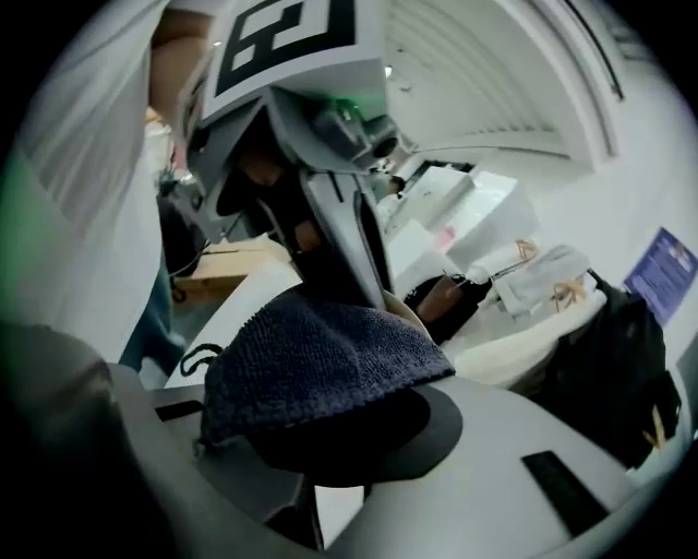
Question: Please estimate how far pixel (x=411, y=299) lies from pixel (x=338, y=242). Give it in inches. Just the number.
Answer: 41

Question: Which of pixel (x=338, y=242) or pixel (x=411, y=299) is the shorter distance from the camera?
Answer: pixel (x=338, y=242)

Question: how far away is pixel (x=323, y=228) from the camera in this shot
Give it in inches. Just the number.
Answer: 3

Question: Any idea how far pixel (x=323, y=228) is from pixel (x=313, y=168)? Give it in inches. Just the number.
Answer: 1

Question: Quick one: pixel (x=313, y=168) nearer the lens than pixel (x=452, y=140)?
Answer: Yes.

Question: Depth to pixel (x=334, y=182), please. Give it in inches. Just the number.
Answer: 3

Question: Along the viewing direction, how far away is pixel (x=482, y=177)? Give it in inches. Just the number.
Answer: 37

